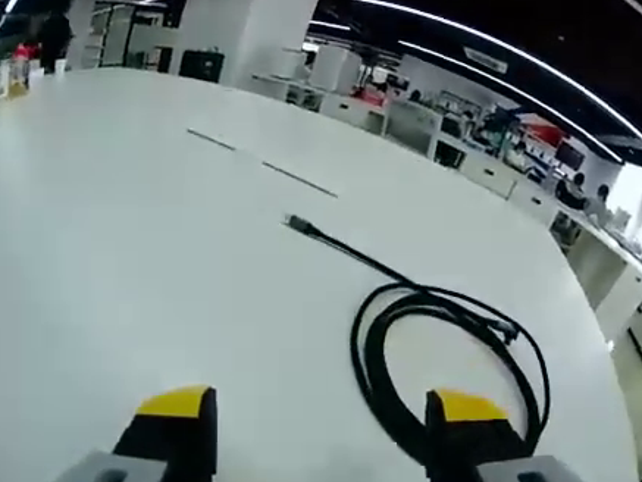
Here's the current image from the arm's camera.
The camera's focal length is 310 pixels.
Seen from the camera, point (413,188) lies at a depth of 54.0 centimetres.
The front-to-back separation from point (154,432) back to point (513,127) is 472.1 centimetres.
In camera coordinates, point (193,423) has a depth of 7.6 centimetres.
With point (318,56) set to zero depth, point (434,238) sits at -193.2 centimetres.
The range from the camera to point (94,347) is 12.6 centimetres.
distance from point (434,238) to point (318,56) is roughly 249.5 centimetres
